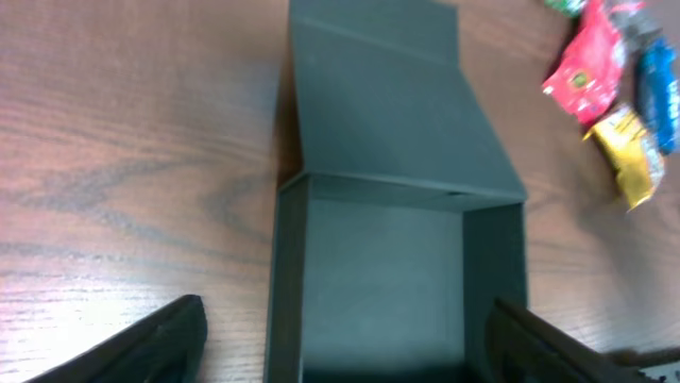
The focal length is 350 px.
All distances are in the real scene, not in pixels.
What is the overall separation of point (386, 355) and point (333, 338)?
0.055 metres

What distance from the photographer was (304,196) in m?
0.229

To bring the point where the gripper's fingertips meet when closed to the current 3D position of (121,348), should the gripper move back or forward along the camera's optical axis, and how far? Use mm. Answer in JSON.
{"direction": "back", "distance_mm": 32}

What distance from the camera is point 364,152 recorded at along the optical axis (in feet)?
0.809

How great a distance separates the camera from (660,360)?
0.455m

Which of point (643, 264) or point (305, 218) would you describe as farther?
point (643, 264)

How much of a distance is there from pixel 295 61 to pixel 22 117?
0.193 meters

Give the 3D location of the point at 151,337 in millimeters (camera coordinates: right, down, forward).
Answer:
(-39, 30, 70)

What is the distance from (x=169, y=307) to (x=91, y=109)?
232 mm

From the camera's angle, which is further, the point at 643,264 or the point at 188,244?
the point at 643,264

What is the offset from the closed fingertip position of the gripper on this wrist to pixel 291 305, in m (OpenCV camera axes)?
(-0.033, 0.043, 0.137)

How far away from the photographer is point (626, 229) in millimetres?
471

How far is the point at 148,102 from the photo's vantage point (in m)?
0.261

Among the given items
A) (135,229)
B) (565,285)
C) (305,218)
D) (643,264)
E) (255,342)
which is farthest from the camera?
(643,264)

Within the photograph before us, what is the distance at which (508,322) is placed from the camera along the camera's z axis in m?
0.082

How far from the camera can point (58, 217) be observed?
0.231 m

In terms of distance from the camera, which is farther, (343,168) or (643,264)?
(643,264)

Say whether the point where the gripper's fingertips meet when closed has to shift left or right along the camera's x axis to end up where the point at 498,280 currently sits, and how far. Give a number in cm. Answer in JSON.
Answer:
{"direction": "right", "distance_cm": 14.4}

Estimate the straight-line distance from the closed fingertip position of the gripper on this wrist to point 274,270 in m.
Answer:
0.192

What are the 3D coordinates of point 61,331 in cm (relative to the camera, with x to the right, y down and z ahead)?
(-18.4, 9.1, 22.3)

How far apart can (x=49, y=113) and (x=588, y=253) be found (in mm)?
567

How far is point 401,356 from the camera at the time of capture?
0.313 m

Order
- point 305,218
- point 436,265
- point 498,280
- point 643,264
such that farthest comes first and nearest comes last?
point 643,264 → point 436,265 → point 498,280 → point 305,218

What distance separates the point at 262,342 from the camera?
27.1cm

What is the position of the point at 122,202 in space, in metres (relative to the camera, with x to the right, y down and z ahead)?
(-0.158, 0.008, 0.246)

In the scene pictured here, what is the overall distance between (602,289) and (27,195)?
59.3cm

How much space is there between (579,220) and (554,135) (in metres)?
0.113
